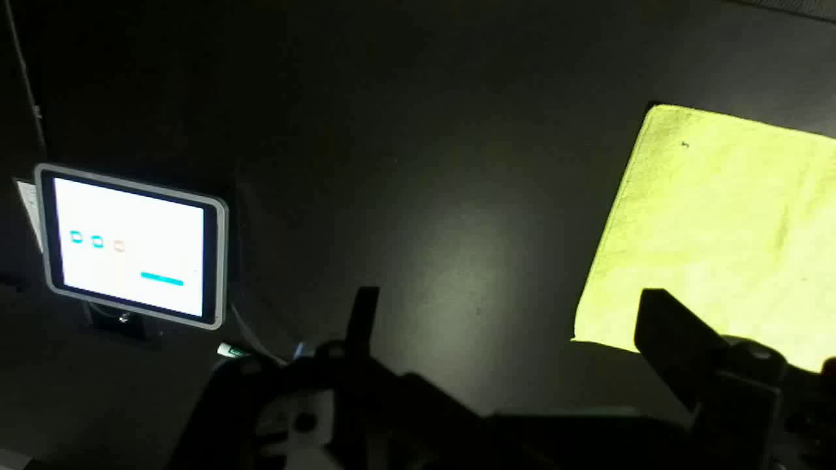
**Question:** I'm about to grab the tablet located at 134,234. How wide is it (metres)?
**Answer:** approximately 0.267 metres

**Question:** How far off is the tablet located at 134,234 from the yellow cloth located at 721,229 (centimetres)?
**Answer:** approximately 71.5 centimetres

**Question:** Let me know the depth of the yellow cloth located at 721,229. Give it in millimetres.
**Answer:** approximately 522 millimetres

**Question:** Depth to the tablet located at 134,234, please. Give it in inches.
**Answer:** approximately 25.0 inches

